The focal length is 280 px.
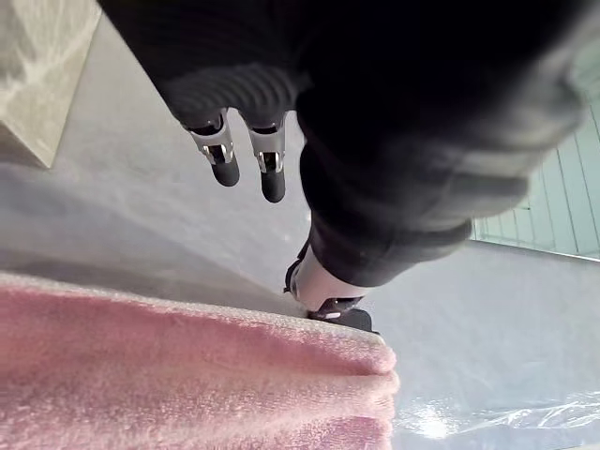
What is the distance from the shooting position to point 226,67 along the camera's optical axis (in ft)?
0.23

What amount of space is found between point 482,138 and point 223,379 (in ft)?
0.53

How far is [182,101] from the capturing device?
0.288 ft

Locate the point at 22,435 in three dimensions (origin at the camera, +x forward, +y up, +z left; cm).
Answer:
(12.1, -8.8, 12.5)

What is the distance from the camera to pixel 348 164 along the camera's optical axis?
0.202 ft

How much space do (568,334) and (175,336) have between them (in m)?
0.43

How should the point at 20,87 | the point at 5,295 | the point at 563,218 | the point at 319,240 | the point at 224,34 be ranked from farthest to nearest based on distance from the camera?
the point at 563,218
the point at 20,87
the point at 5,295
the point at 319,240
the point at 224,34

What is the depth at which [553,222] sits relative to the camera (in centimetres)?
36.1

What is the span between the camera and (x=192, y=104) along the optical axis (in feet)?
0.29

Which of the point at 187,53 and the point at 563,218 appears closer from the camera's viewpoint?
the point at 187,53

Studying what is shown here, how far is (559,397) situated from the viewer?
31.0 cm

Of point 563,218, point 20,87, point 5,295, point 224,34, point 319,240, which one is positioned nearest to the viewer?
point 224,34

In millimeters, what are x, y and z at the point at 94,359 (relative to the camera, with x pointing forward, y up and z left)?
(138, -61, 104)

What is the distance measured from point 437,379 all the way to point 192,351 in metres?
0.23

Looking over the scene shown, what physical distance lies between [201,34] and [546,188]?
450mm

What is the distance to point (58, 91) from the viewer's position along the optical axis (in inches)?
7.62

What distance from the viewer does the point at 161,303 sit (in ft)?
0.52

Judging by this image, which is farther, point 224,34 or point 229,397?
point 229,397

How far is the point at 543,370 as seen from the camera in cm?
31.2

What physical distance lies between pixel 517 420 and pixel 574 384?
0.328 feet

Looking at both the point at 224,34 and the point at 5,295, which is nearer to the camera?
the point at 224,34

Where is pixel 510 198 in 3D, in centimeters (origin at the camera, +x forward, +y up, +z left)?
(6.0, 0.7, -4.3)

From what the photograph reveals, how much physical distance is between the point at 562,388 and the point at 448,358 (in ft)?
0.53
